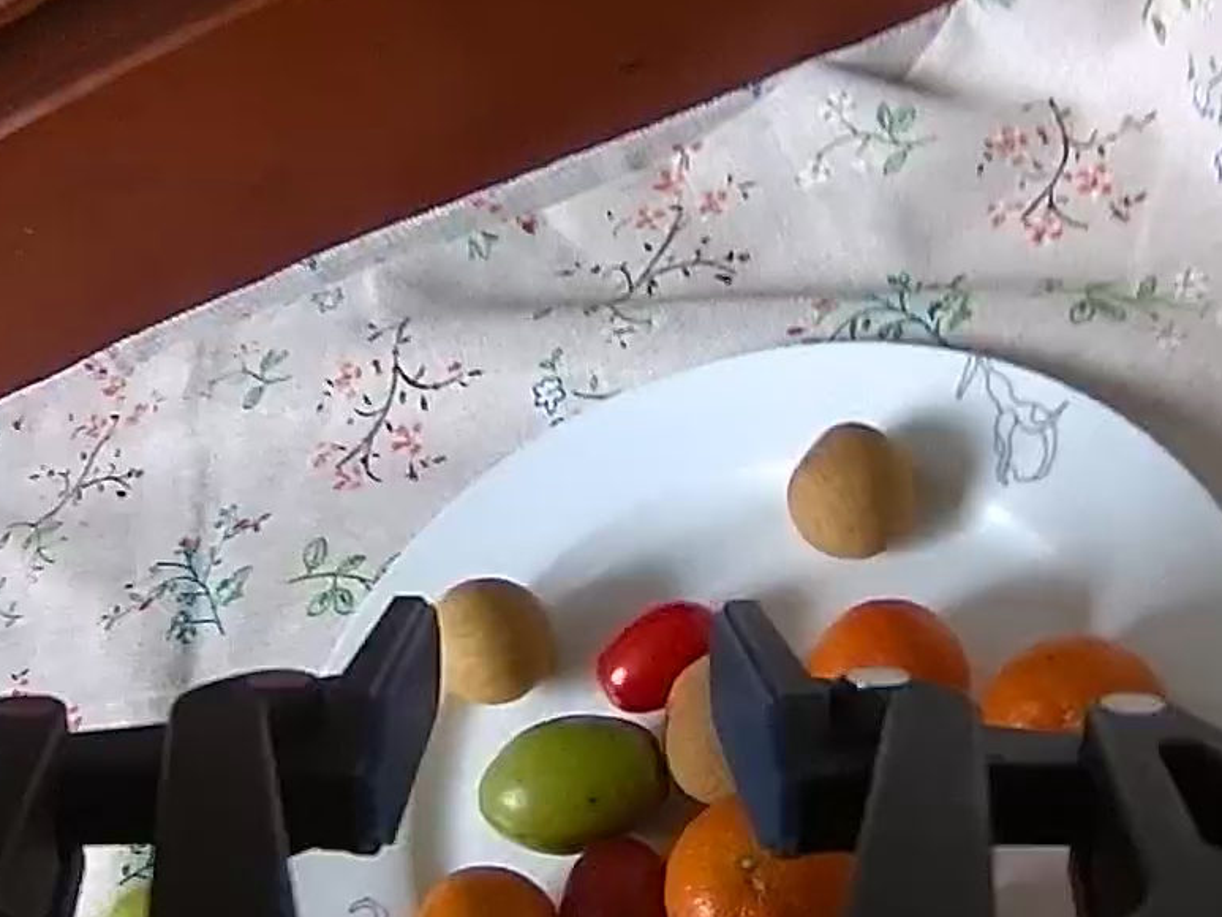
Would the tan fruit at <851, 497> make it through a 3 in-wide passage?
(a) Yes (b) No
(a) Yes
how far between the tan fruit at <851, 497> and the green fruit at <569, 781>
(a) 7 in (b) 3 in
(b) 3 in
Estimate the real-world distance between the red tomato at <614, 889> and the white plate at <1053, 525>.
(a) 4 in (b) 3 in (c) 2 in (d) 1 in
(a) 4 in
